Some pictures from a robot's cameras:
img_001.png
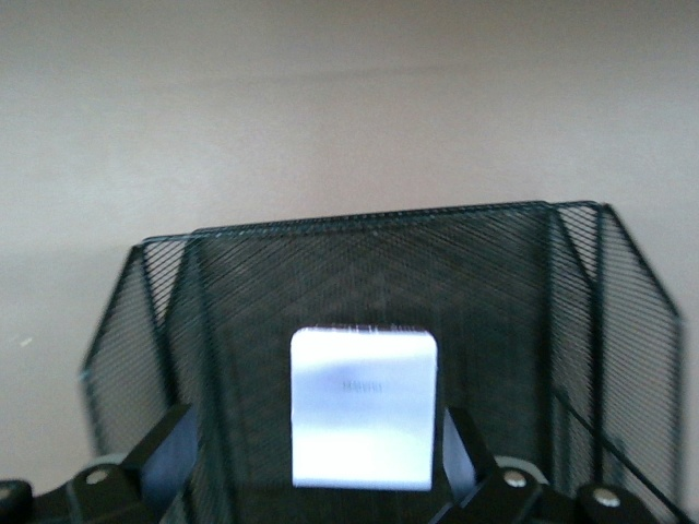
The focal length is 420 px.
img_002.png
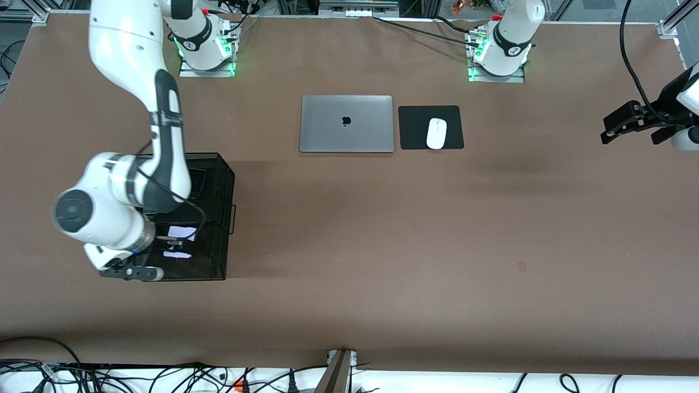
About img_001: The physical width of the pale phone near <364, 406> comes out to 3 inches.
